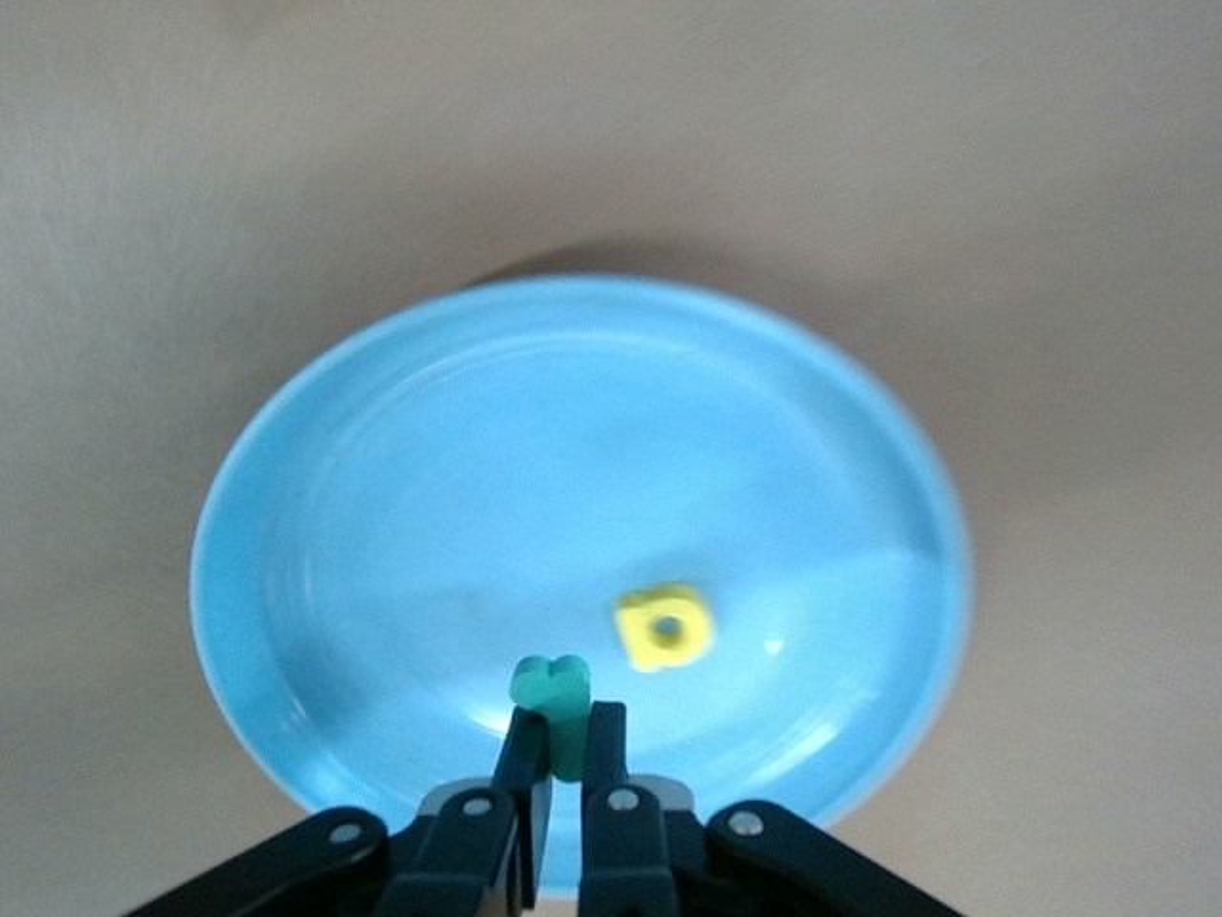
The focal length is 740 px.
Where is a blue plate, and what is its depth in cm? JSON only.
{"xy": [461, 480], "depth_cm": 19.4}
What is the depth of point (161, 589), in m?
0.210
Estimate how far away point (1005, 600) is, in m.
0.225
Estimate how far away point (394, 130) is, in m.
0.160
